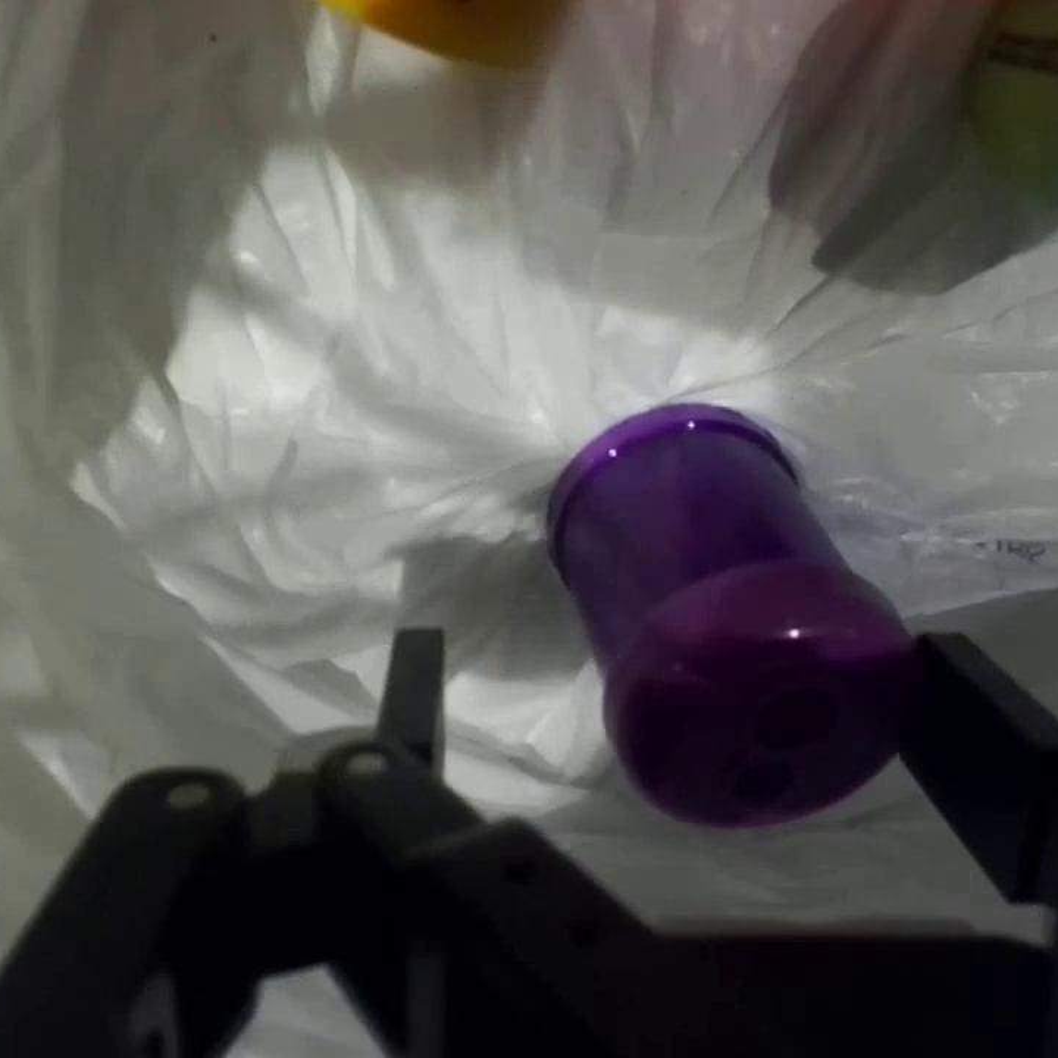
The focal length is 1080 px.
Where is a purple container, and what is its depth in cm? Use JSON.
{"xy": [753, 644], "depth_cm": 14.6}
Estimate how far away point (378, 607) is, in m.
0.205
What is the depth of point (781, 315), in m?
0.183
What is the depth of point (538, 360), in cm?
18.5
